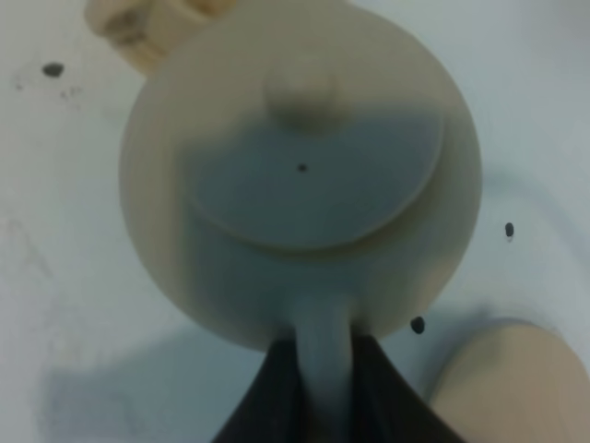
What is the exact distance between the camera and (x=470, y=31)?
11.96 inches

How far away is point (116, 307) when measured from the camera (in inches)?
8.31

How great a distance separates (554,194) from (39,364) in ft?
0.898

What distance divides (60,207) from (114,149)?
2.9 centimetres

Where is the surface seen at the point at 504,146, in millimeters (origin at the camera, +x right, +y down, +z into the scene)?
(113, -42, 307)

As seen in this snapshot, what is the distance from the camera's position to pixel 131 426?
8.25 inches

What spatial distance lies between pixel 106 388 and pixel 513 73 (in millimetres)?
262

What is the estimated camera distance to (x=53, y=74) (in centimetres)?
20.8

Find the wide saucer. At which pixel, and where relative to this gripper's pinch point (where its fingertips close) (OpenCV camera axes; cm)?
(502, 378), offset (9.2, 4.2, 14.2)

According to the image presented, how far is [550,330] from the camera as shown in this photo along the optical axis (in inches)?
12.28

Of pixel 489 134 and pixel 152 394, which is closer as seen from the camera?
pixel 152 394

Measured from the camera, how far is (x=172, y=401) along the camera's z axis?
0.217 meters

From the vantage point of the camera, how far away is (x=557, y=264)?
1.043ft

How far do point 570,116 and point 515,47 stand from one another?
0.176 feet

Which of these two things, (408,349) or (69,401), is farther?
(408,349)

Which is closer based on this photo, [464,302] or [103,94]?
[103,94]

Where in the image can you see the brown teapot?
(304, 167)

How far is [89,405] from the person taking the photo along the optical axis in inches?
8.03

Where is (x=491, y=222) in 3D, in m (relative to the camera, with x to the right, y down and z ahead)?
(0.103, 0.000, 0.299)
